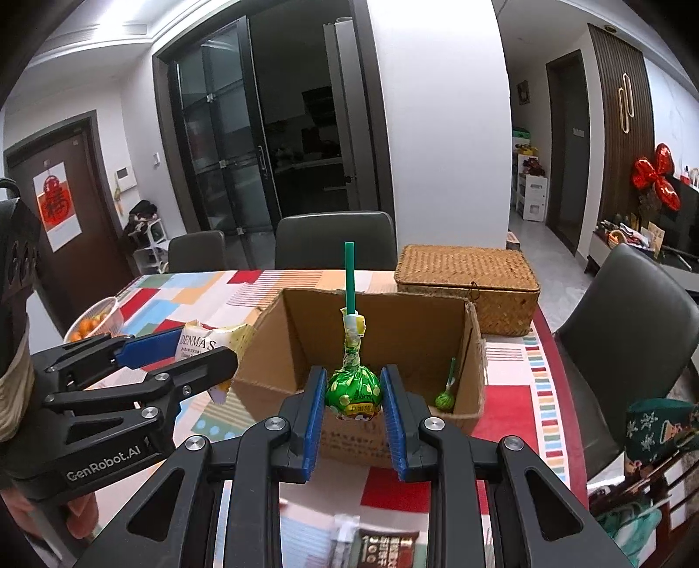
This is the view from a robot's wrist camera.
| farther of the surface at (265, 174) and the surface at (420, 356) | surface at (265, 174) |
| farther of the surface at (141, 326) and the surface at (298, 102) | surface at (298, 102) |
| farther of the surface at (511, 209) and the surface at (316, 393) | surface at (511, 209) |
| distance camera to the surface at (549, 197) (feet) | 8.0 |
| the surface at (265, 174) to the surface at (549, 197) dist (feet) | 10.2 |
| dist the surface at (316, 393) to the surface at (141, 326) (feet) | 2.5 |
